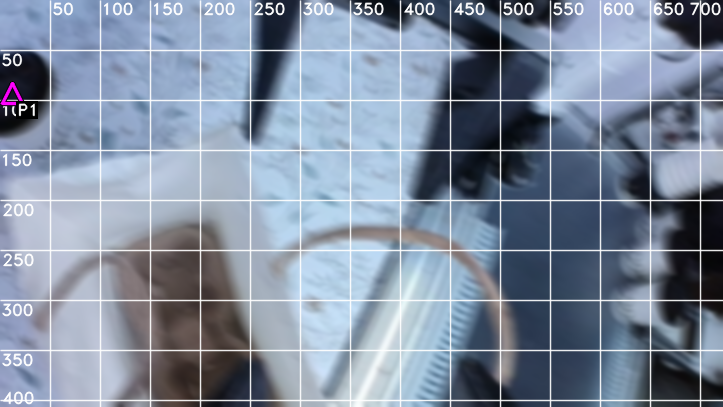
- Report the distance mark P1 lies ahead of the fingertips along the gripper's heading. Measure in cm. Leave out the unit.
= 21
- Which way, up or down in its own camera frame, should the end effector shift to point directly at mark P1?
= up
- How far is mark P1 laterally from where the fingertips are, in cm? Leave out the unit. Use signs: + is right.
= -31
